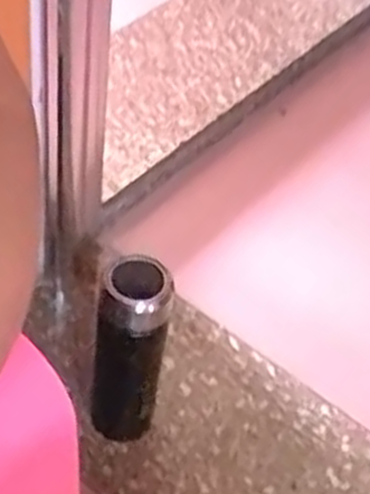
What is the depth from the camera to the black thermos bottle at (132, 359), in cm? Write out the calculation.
Edges: (144, 255), (112, 440)
Physical span parallel to the image plane ~ 17.9 cm
Apparent span = sqrt((144 - 112)**2 + (440 - 255)**2) = 188 px
Focal length ~ 850 px
Distance = focal length * physical span / apparent span = 850 * 17.9 / 188 = 80.9 cm
